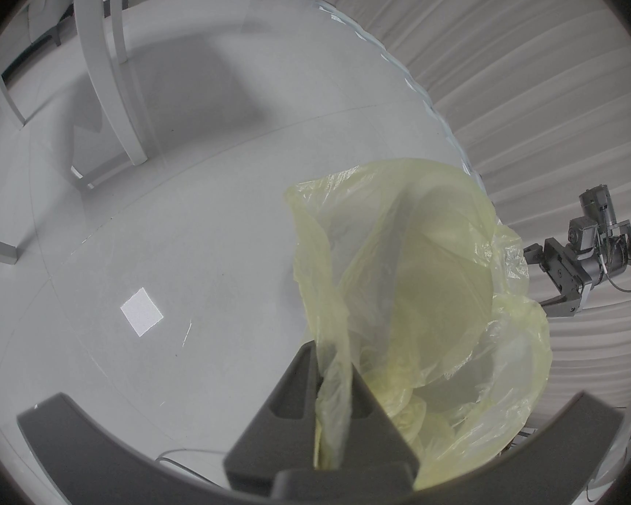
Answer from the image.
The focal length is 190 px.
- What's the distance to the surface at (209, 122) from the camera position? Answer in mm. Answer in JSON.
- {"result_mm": 279}
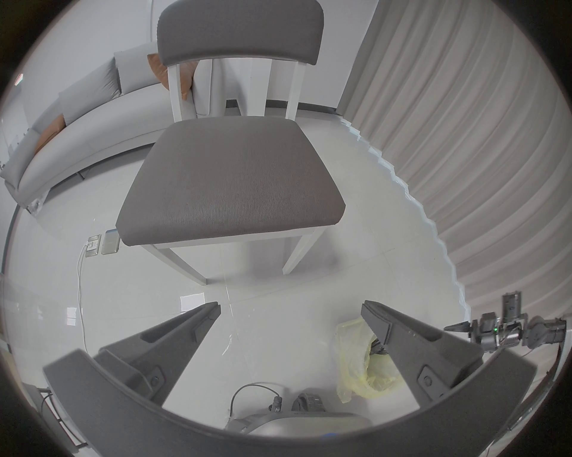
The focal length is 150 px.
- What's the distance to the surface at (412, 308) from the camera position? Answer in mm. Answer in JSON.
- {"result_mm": 621}
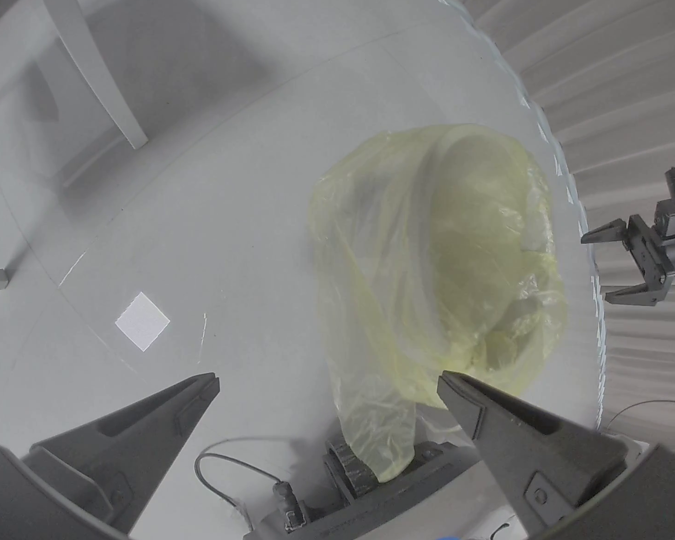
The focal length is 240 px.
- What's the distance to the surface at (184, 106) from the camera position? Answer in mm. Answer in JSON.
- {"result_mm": 282}
